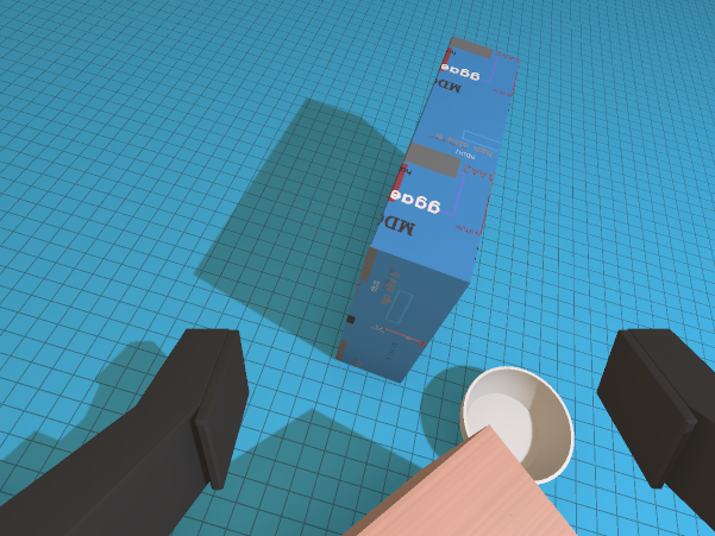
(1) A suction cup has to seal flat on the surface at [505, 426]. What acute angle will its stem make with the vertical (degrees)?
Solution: 0
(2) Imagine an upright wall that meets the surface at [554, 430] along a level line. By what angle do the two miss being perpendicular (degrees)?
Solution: 70
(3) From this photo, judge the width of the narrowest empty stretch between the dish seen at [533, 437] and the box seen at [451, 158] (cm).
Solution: 3.4
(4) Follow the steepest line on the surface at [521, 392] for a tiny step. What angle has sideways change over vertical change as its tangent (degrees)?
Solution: 27
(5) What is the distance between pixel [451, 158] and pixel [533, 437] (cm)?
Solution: 17.8
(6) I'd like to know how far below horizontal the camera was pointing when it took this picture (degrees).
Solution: 57
